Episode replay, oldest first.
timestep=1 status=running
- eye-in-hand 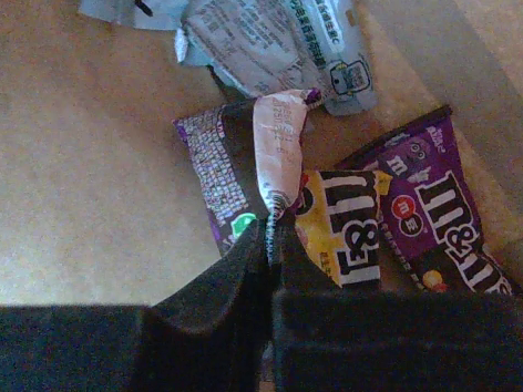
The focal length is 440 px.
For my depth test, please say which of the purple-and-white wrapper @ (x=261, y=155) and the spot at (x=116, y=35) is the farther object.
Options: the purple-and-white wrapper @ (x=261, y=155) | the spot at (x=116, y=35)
the spot at (x=116, y=35)
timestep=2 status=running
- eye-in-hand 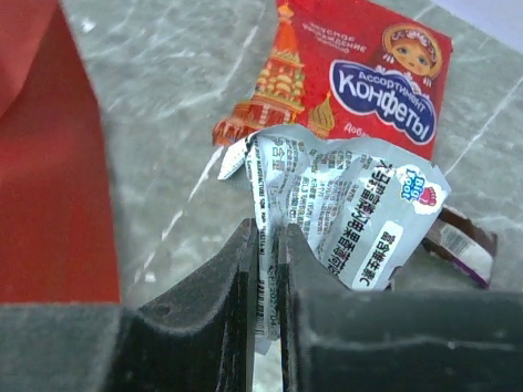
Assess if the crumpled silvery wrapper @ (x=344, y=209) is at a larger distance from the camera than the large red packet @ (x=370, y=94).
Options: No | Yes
No
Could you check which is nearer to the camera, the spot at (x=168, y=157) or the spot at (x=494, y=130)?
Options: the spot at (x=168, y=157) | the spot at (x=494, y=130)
the spot at (x=168, y=157)
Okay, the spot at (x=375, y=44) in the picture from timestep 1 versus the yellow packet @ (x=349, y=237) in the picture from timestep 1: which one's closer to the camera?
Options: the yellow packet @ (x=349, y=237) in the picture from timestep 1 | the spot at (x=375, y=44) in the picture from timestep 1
the yellow packet @ (x=349, y=237) in the picture from timestep 1
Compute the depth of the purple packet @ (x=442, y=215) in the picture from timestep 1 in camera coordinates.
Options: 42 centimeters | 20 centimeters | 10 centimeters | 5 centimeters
20 centimeters
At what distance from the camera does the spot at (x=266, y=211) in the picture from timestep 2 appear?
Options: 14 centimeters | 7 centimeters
14 centimeters
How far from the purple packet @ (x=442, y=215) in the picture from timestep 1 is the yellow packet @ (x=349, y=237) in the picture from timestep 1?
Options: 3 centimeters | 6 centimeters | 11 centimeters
6 centimeters
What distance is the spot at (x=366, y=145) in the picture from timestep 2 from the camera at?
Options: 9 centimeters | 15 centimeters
15 centimeters
